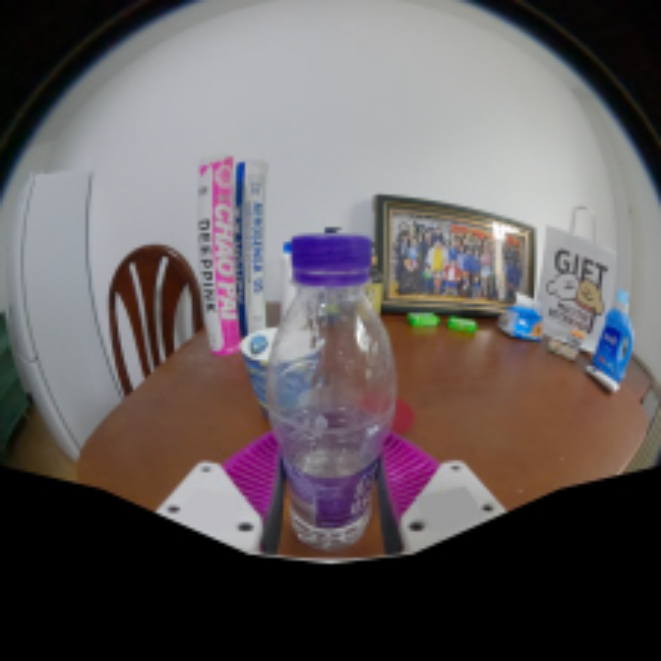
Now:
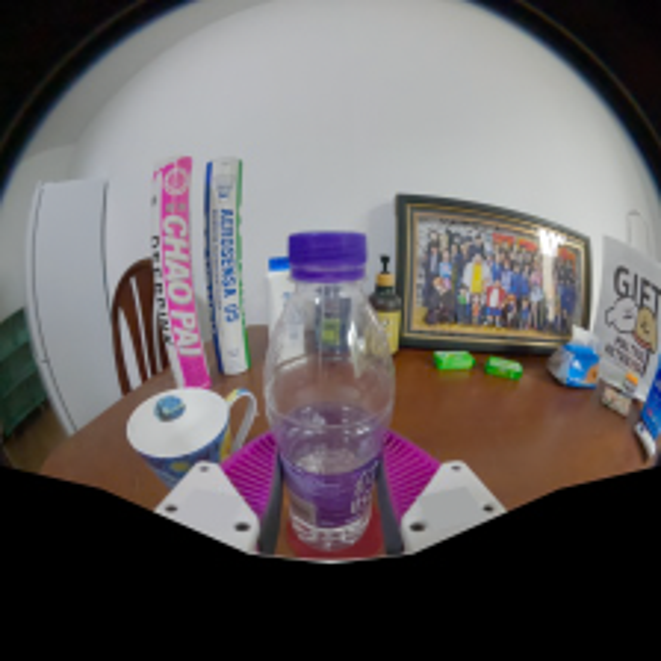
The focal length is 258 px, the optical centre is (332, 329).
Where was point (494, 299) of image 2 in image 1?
[451, 275]
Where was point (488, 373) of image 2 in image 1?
[450, 328]
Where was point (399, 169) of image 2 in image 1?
[378, 173]
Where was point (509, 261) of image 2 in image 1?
[463, 246]
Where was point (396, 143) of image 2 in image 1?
[376, 151]
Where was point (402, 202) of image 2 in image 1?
[380, 200]
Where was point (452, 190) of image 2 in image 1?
[419, 191]
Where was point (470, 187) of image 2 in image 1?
[433, 188]
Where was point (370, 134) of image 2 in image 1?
[355, 143]
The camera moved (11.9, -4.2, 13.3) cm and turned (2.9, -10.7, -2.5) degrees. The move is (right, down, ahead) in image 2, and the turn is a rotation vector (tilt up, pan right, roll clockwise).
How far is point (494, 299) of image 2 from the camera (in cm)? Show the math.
In image 1: (451, 275)
Lens distortion: too large to triangulate
Estimated depth ~ 50.7 cm
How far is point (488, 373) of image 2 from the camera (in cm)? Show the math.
In image 1: (450, 328)
Lens distortion: too large to triangulate
Estimated depth ~ 44.3 cm
